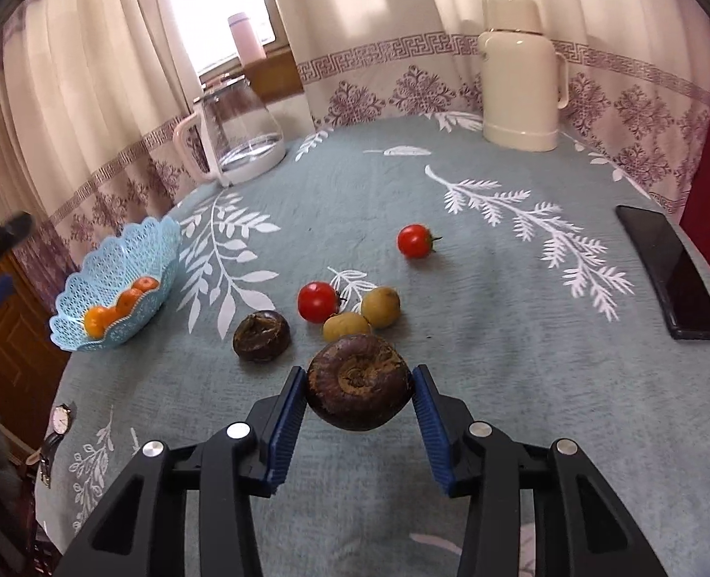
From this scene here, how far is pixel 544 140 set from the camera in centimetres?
33.3

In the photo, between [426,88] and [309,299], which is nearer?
[309,299]

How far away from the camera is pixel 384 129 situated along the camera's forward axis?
496 millimetres

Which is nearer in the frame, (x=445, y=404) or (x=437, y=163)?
(x=445, y=404)

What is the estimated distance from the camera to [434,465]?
72mm

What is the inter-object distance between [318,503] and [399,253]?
19.5cm

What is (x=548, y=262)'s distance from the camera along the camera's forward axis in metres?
0.199

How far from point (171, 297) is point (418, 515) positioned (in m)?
0.318

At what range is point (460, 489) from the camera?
59mm

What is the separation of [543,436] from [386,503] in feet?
0.284

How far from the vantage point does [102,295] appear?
30.5 cm

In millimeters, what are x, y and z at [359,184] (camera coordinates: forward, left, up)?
(352, -5, 128)

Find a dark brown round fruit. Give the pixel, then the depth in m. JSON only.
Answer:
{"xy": [360, 382], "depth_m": 0.104}

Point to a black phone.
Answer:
(668, 273)

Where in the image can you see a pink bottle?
(247, 35)

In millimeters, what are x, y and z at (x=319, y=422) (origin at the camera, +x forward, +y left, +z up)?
(156, 21, -76)

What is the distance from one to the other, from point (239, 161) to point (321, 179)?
21.3 cm

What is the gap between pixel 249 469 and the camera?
62 mm

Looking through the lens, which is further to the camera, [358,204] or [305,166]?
[305,166]

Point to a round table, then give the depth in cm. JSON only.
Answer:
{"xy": [484, 317], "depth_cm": 18.2}

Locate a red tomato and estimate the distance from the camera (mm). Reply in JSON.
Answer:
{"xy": [317, 301], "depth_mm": 203}

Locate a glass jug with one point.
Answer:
(239, 123)

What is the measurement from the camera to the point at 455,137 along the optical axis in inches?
16.22
